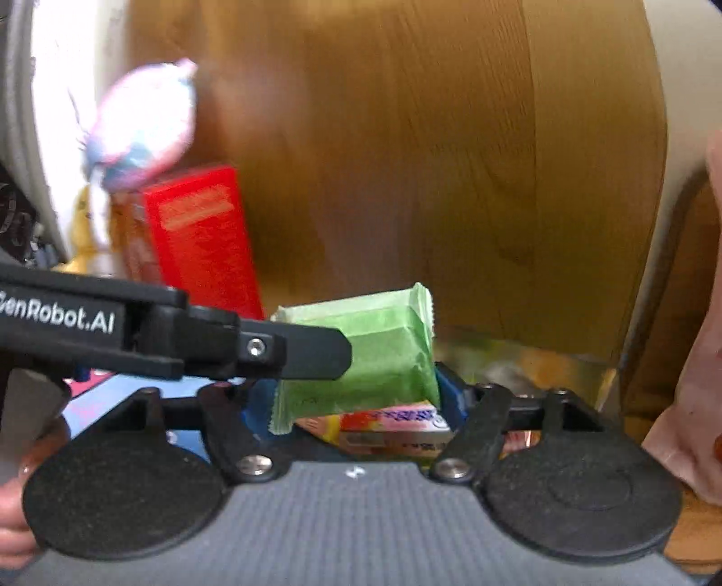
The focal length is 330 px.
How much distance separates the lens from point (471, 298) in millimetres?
274

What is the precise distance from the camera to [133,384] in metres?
0.298

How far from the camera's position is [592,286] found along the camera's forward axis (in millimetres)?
210

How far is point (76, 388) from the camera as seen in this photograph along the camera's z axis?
0.283m

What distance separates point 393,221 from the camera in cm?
27.8

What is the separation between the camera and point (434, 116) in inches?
8.27

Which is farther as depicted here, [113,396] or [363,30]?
[113,396]

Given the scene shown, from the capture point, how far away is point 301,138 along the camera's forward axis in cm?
28.5

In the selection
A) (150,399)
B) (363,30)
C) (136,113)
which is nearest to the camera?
(150,399)

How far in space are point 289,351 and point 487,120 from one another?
0.194 meters

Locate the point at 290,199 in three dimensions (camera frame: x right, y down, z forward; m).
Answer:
(-0.062, -0.091, 0.327)

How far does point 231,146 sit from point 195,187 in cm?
9.0

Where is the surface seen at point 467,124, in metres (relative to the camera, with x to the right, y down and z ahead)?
(0.079, -0.113, 0.200)

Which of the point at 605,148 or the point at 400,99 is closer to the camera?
the point at 605,148

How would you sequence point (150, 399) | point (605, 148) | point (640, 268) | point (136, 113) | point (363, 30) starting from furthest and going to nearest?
point (136, 113) > point (363, 30) > point (640, 268) > point (605, 148) > point (150, 399)

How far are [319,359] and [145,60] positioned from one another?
0.547 m

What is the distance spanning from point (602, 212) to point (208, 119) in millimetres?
414

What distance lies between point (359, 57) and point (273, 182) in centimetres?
16.0

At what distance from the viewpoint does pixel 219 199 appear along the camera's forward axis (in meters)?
0.307

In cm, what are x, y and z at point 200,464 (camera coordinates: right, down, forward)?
(-2.9, 3.3, 5.3)

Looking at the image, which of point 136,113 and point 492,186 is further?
point 136,113

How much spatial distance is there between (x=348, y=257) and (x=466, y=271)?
11.6 cm

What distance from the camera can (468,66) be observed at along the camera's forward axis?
0.177 meters
